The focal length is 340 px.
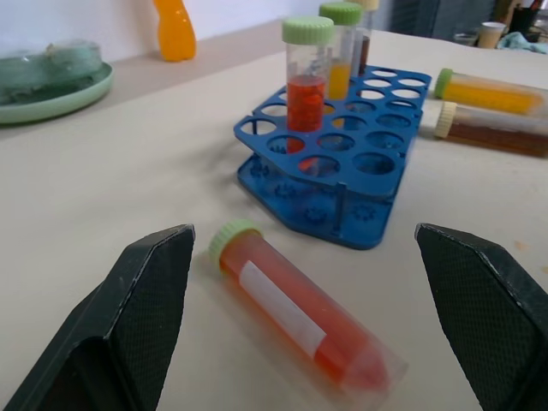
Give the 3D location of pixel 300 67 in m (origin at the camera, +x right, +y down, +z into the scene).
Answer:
(0.019, -0.095, 0.228)

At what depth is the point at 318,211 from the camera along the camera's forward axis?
0.244m

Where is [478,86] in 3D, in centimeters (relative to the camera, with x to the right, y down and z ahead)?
(24.0, -14.2, 39.0)

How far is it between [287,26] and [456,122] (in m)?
0.203

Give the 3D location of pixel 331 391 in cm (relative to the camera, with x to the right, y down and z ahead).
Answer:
(2.7, 8.2, 14.9)

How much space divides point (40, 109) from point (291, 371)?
39.2 cm

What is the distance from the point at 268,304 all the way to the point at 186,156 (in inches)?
7.45

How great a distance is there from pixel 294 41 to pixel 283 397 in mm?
203

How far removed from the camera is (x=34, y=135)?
1.171ft

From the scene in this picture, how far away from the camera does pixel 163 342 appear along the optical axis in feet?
0.251

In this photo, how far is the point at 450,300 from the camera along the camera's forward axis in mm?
83

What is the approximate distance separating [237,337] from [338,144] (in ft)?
0.516

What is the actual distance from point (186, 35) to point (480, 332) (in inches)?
23.97

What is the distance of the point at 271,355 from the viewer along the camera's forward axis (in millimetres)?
163

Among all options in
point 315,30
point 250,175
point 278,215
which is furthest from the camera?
point 250,175

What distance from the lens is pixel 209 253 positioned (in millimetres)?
200

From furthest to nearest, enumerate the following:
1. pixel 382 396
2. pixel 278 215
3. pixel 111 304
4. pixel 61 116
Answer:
pixel 61 116
pixel 278 215
pixel 382 396
pixel 111 304

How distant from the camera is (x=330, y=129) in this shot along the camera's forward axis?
260 mm

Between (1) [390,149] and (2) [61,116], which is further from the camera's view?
(2) [61,116]

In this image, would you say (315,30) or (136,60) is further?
(136,60)

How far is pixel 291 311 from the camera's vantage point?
0.524ft

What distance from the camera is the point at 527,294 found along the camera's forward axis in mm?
62

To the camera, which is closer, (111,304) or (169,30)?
(111,304)
